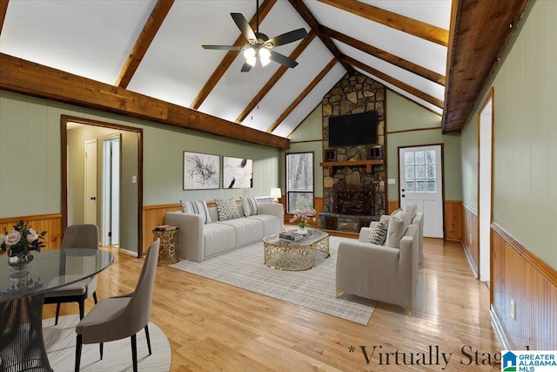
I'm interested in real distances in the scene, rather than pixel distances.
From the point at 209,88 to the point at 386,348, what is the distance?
14.9 feet

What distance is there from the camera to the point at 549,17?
4.20 ft

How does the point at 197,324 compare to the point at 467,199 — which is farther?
the point at 467,199

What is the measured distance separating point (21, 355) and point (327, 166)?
6497mm

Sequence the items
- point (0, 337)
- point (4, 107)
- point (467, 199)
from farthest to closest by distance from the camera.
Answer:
point (467, 199), point (4, 107), point (0, 337)

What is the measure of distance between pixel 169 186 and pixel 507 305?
485 cm

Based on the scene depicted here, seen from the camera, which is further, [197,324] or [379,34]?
[379,34]

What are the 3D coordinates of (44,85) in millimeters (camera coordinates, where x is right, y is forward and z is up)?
(-2783, 3033, 1192)

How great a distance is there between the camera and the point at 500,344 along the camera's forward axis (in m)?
2.02

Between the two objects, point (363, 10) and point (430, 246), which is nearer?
point (363, 10)

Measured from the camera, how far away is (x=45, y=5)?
266 cm

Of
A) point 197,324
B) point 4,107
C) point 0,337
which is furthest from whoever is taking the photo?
point 4,107

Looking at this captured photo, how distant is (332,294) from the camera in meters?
2.89

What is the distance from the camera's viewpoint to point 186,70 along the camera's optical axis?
4160 mm

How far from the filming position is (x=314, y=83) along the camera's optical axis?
6.39 m

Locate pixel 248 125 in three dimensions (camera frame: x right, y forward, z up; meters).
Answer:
(-0.76, 6.48, 1.53)

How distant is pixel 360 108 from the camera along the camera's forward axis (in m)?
6.77

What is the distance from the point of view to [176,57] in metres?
3.87

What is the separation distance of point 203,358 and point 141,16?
3782mm

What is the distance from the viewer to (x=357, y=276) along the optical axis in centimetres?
267

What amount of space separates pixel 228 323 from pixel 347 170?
5.44 meters

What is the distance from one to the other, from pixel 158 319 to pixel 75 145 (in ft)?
16.9

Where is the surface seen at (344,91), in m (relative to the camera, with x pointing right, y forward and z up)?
(1.81, 7.01, 2.61)
